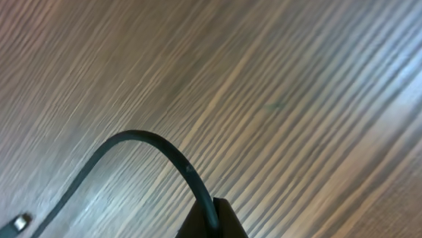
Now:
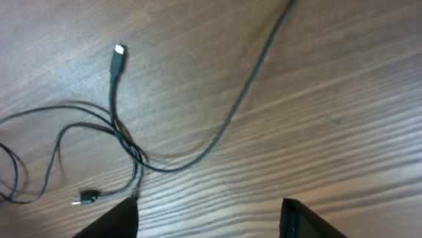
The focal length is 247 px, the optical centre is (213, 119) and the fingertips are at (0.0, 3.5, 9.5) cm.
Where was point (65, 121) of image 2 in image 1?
out of view
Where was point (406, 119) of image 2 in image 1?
[350, 54]
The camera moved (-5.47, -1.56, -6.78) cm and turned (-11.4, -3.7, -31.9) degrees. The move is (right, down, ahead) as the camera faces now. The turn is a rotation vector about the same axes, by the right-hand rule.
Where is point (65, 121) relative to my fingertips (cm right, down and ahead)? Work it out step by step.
Same point in image 1: out of view, so can't triangulate
Depth by eye ≈ 29.1 cm
Right of the camera ≈ -17.6 cm
Down from the camera ≈ 0.2 cm
From the fingertips = (right, down, depth) − fingertips = (-17.6, 0.2, 29.1) − (0.0, 3.5, 9.5) = (-17.6, -3.3, 19.6) cm
Would the fingertips close on that exact spot? no
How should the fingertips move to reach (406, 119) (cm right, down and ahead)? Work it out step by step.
Same point in image 1: (350, 54)
Lens distortion: small
Without the rotation = (350, 54) rotated by (11.4, 3.7, 31.9) degrees = (406, 94)
Parallax in y = 94 − 119 = -25 px
Pixels from centre = 94 − 119 = -25 px
Depth = (focal length × move down − pixels from centre × move ahead) / parallax = (247 × (-1.56) − (-25) × (-6.78)) / (-25) = (-385.32 − 169.5) / (-25) = -554.82 / (-25) = 22.2 cm
Right of the camera ≈ 17.6 cm
Down from the camera ≈ 0.0 cm
From the fingertips = (right, down, depth) − fingertips = (17.6, 0.0, 22.2) − (0.0, 3.5, 9.5) = (17.6, -3.5, 12.7) cm
Would the fingertips close on that exact spot? no
